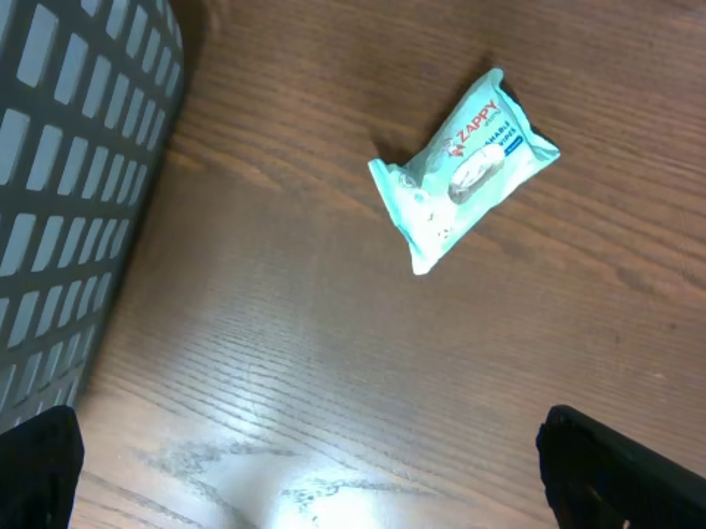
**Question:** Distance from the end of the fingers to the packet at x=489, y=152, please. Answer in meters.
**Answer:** Looks like 0.255 m.

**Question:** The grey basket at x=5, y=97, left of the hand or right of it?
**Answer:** My answer: left.

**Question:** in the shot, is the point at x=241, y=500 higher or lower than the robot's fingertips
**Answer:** The point at x=241, y=500 is lower in the shot.

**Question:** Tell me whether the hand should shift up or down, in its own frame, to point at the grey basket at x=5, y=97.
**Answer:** You'd move up.

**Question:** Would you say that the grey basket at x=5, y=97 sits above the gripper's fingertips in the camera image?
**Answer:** Yes.

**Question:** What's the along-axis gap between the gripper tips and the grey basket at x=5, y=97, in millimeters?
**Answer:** Looks like 95 mm.

